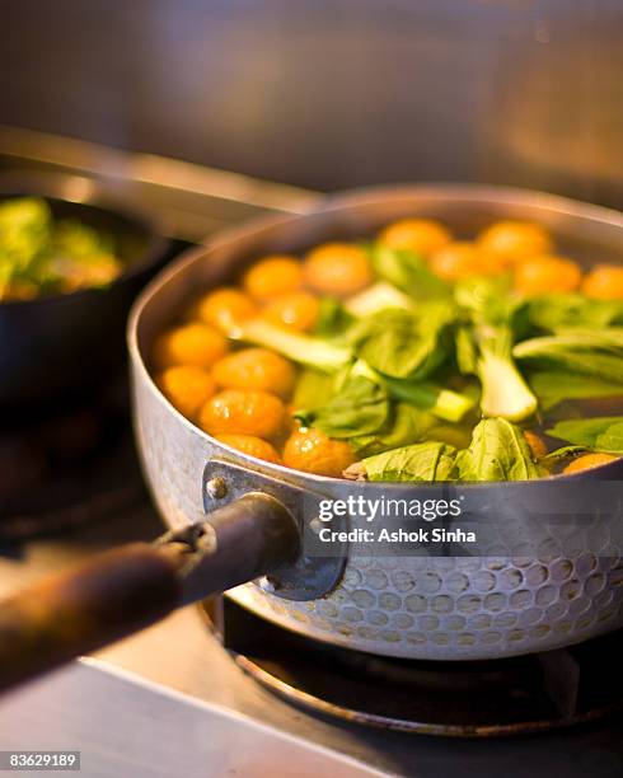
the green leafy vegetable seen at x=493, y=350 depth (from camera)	60.5 centimetres.
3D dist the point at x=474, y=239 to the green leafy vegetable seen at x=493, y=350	13.8 centimetres.
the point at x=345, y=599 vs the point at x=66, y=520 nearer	The point at x=345, y=599.
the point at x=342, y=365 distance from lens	61.1 centimetres.
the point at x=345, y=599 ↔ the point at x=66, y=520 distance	19.2 centimetres.
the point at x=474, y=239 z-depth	73.1 centimetres.
